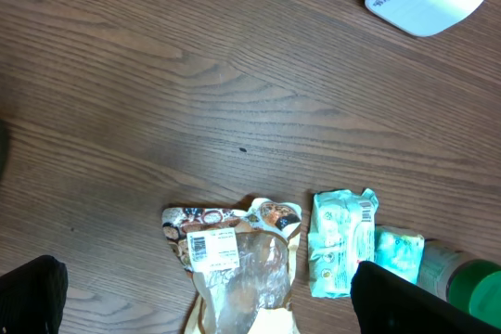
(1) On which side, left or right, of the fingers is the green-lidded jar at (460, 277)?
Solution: Right.
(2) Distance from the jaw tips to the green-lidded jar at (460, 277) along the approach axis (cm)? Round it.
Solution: Approximately 15 centimetres.
